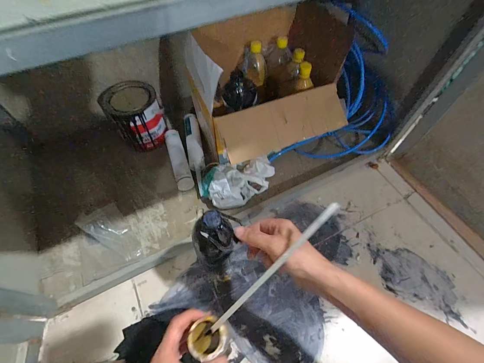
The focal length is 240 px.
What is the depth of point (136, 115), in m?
0.692
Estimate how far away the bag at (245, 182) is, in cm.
69.2
